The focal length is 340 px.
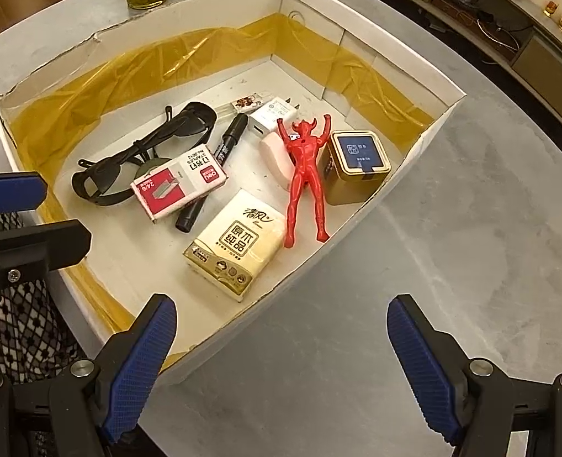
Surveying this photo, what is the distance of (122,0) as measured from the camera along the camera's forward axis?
0.42m

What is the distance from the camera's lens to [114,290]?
9.63 inches

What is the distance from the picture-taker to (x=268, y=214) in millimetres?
268

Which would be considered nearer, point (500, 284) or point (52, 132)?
point (52, 132)

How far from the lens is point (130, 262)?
0.26 meters

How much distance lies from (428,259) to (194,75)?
0.30 metres

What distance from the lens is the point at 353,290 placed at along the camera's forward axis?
0.28 meters

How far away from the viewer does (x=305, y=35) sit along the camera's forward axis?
31.9 centimetres

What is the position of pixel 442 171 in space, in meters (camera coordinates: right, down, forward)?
(0.188, -0.065, 0.359)

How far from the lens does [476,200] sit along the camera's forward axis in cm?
35.0

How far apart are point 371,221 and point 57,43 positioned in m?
0.49

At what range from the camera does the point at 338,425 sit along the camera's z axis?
23.0cm

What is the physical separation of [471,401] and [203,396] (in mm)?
207

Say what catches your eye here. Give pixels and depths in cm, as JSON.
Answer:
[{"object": "grey stone table", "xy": [475, 253], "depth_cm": 31.8}]

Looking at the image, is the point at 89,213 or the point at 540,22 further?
the point at 540,22

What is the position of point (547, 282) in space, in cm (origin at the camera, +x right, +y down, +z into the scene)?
(32.6, 7.2, 31.9)

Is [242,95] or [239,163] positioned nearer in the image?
[239,163]

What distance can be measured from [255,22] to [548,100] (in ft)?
4.68
